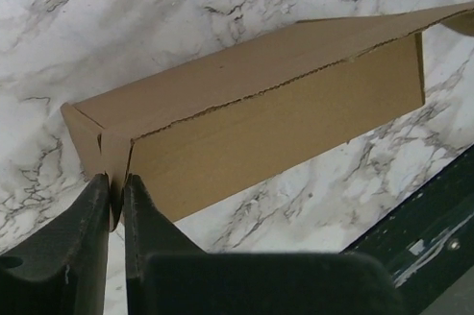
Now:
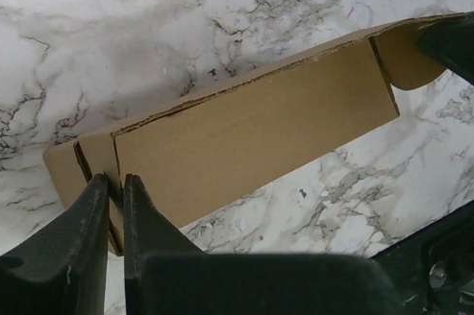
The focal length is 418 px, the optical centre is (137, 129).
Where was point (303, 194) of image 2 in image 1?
[347, 143]
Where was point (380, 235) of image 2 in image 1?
[442, 151]
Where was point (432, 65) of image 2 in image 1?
moved
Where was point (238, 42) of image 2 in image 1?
[239, 19]
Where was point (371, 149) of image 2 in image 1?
hidden
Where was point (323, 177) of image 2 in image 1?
hidden
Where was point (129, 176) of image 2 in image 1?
on the gripper
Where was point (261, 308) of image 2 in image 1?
on the gripper
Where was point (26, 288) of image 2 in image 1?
on the gripper
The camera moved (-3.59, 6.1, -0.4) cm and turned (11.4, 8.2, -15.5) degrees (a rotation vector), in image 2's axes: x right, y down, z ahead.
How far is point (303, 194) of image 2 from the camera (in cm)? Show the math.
Same point in image 1: (347, 143)
Lens distortion: small
With the camera's turn undone = (347, 143) rotated by (-11.4, -8.2, 15.5) degrees = (262, 271)
Parallax in y = 271 - 194 = 77 px
Pixels from centre = 271 - 129 = 142 px
Depth = (focal length * move down - pixels from centre * move ahead) / parallax = (418 * 6.1 - 142 * (-0.4)) / 77 = (2549.8 - (-56.8)) / 77 = 2606.6 / 77 = 33.9 cm
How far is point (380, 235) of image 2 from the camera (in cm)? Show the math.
Same point in image 1: (442, 151)
Lens distortion: small
With the camera's turn undone = (442, 151) rotated by (-11.4, -8.2, 15.5) degrees = (344, 301)
Parallax in y = 301 - 235 = 66 px
Pixels from centre = 301 - 129 = 172 px
Depth = (focal length * move down - pixels from centre * move ahead) / parallax = (418 * 6.1 - 172 * (-0.4)) / 66 = (2549.8 - (-68.8)) / 66 = 2618.6 / 66 = 39.7 cm
